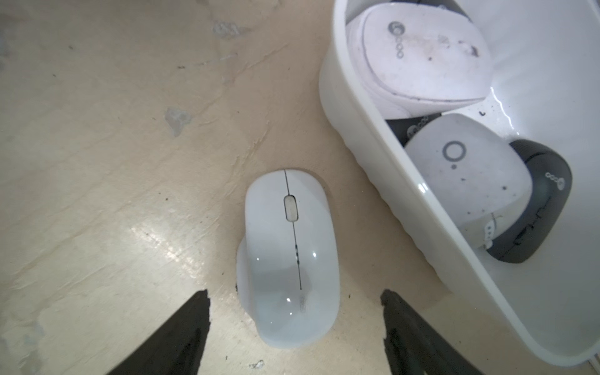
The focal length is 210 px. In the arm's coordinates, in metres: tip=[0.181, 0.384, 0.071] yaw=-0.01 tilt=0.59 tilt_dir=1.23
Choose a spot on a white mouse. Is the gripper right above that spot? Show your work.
White mouse: at (288, 271)
Spot straight below the gripper: (286, 282)
Gap right in the image ≈ 0.001 m
Gap up in the image ≈ 0.006 m
Image right, in the arm's axes = (cos(yaw), sin(yaw)) = (cos(-0.01), sin(-0.01)) = (1.000, -0.010)
Image up, in the arm's axes = (-sin(yaw), cos(yaw)) = (0.010, 1.000)
Move = gap right × image right + gap up × image up = 0.001 × (1.000, -0.010) + 0.006 × (0.010, 1.000) = (0.001, 0.006) m
New position = tip + move = (0.181, 0.384) + (0.001, 0.006) = (0.182, 0.390) m
Distance to move = √(0.001² + 0.006²) = 0.006 m
Lined up (within 0.02 m)? 0.006 < 0.02, so yes
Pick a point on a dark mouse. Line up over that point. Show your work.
Dark mouse: at (519, 241)
Spot straight below the gripper: (286, 282)
Gap right in the image ≈ 0.191 m
Gap up in the image ≈ 0.017 m
Image right, in the arm's axes = (cos(yaw), sin(yaw)) = (cos(-0.01), sin(-0.01)) = (1.000, -0.010)
Image up, in the arm's axes = (-sin(yaw), cos(yaw)) = (0.010, 1.000)
Move = gap right × image right + gap up × image up = 0.191 × (1.000, -0.010) + 0.017 × (0.010, 1.000) = (0.191, 0.015) m
New position = tip + move = (0.181, 0.384) + (0.191, 0.015) = (0.372, 0.399) m
Distance to move = √(0.191² + 0.015²) = 0.192 m
Already lined up (within 0.02 m)? 0.192 ≥ 0.02, so no
